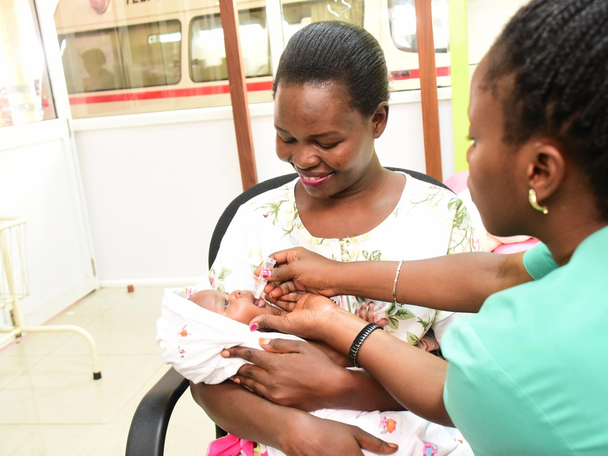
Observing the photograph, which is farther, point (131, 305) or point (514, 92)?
point (131, 305)

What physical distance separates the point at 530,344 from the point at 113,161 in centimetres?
414

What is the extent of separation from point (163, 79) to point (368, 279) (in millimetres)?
3585

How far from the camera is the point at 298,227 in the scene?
1543mm

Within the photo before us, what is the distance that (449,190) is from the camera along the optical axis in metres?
1.58

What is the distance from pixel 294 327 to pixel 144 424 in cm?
39

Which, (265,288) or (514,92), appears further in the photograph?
(265,288)

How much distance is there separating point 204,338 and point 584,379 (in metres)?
0.82

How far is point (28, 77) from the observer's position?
4079mm

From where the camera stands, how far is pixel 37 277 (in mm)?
3960

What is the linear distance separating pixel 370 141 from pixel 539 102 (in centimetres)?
73

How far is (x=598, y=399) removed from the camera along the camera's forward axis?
71 centimetres

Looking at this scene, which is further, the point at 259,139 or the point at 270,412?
the point at 259,139

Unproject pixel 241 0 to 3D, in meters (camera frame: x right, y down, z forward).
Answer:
(-0.47, -1.72, 4.22)

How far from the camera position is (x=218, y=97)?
4354 millimetres

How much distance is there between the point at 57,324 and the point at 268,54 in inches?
97.9

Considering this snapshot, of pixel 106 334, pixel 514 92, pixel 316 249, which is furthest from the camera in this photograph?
pixel 106 334

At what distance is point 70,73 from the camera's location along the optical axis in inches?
177

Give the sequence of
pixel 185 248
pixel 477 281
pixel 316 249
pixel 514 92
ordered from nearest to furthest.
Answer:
pixel 514 92 → pixel 477 281 → pixel 316 249 → pixel 185 248

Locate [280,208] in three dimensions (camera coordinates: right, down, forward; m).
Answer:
(-0.07, -0.05, 1.59)

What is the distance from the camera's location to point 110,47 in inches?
175

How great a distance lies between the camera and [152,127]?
4.28 m

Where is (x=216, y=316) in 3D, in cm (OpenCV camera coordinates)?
(-20, 21, 131)
